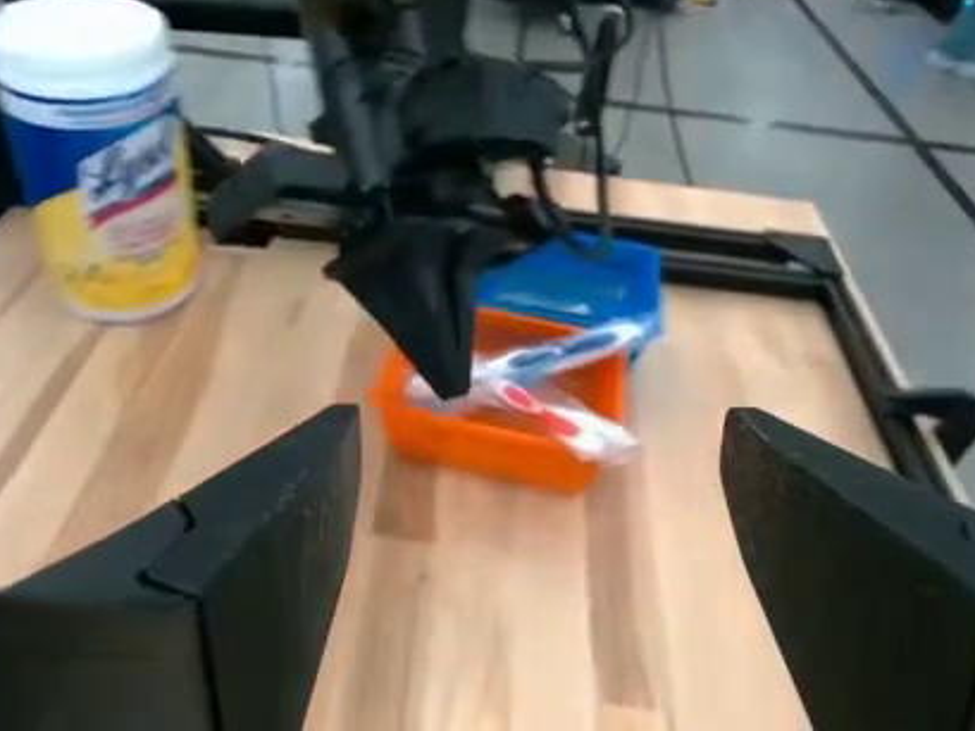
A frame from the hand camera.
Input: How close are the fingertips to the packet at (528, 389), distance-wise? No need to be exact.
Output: 15 inches
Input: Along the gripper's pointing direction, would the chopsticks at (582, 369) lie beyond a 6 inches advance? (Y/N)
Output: Not found
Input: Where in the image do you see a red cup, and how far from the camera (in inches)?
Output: No red cup in this image
